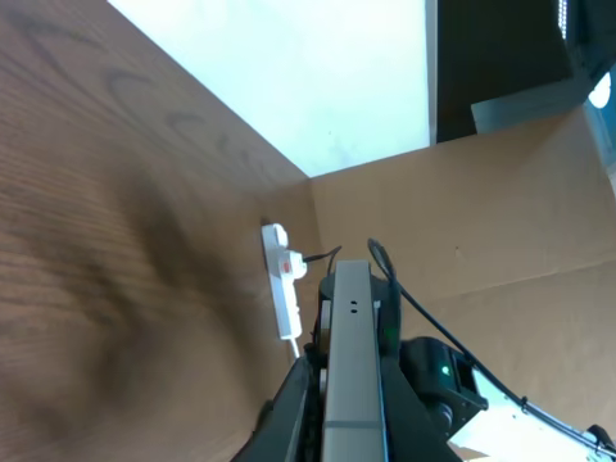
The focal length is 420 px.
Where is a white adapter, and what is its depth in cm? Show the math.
Location: (285, 262)
Edge pixels: (279, 225), (298, 334)
Size in the image = sqrt((298 - 279)^2 + (334 - 225)^2) = 111 px
Physical size ≈ 20.3 cm
Distance = focal length * physical size / size in the image = 420 * 20.3 / 111 = 76.8 cm
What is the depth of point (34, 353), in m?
0.29
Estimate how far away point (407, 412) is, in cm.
6.7
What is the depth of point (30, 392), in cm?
28.0
